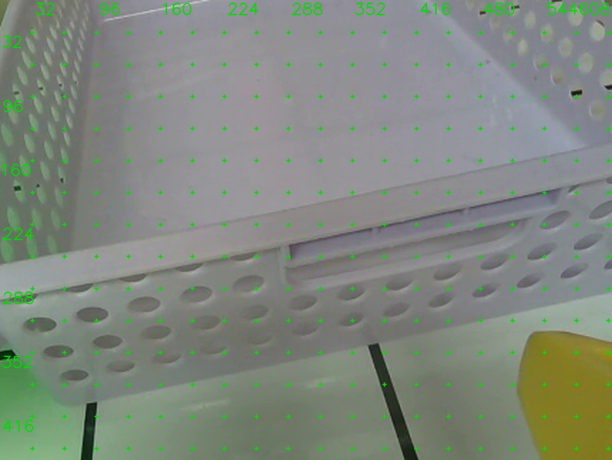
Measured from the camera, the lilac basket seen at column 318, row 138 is 283 mm away.
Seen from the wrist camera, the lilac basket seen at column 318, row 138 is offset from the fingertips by 41 mm to the right.
